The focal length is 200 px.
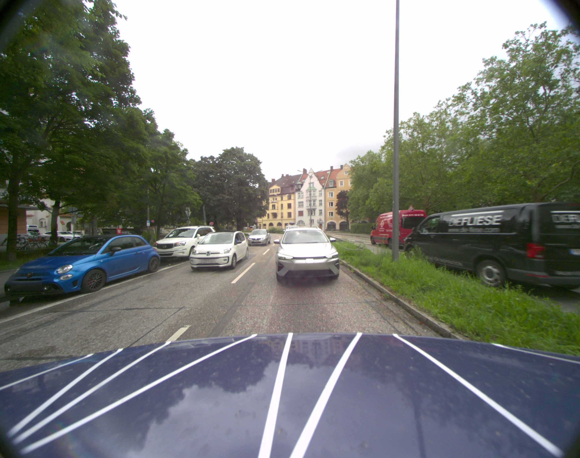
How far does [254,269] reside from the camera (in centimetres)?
826

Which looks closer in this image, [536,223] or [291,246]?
[536,223]

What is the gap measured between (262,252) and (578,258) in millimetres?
12724

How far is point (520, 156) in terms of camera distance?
11.6 meters

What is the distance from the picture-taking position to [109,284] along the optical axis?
576cm

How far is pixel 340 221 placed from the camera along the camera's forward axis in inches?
2847

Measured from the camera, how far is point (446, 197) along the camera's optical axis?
25.0m

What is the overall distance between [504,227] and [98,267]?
9.90 meters

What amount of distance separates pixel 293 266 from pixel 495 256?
180 inches

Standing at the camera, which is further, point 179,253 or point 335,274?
point 179,253

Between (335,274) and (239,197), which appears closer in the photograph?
(335,274)

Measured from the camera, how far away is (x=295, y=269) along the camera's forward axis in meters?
4.92

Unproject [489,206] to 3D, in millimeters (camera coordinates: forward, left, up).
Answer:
(44195, -43016, 5475)

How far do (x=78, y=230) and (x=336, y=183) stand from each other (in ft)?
229

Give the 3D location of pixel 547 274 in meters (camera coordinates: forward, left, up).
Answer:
(3.73, -4.70, -0.80)

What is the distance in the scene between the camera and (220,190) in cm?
3296

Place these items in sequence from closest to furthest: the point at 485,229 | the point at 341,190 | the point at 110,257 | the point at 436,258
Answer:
the point at 485,229 → the point at 110,257 → the point at 436,258 → the point at 341,190

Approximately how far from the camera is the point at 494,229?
4.69 m

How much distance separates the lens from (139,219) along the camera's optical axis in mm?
37827

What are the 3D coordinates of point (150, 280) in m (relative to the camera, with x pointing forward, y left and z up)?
(7.07, 4.90, -1.69)

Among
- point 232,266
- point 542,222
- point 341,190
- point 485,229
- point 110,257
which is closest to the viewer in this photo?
point 542,222

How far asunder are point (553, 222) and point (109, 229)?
57524 millimetres

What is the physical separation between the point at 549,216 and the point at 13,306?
1158cm
